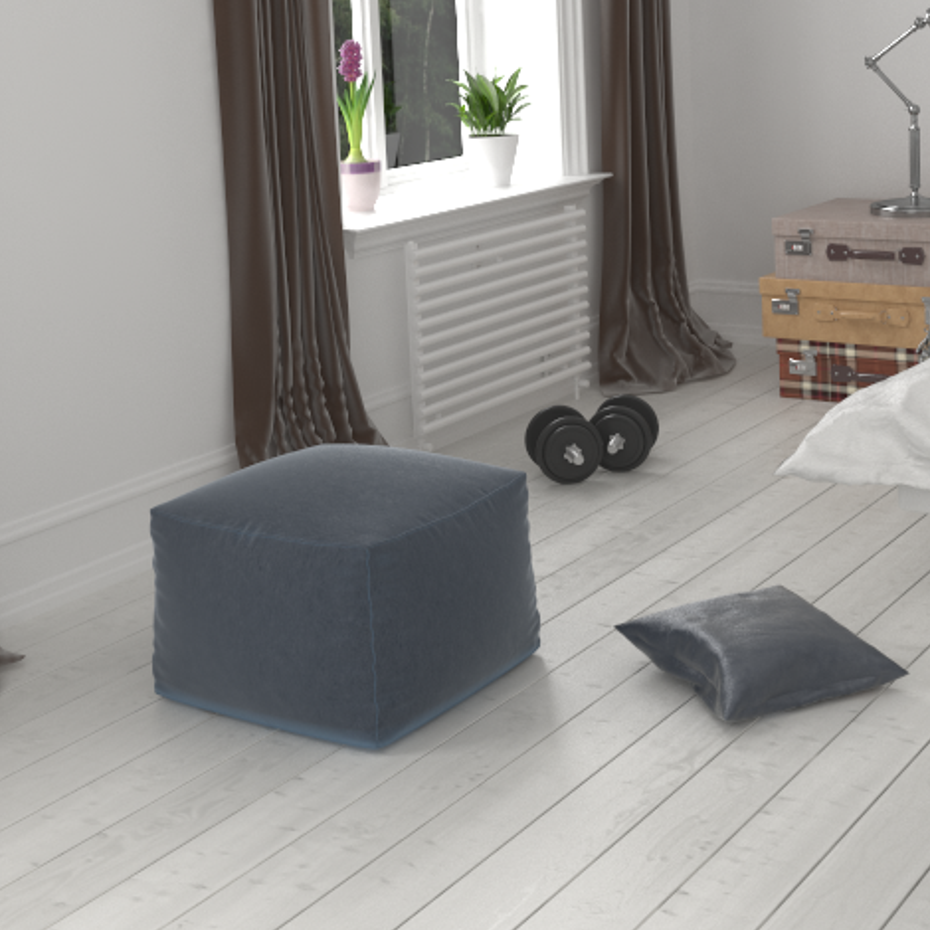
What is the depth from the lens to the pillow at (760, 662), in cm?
320.7
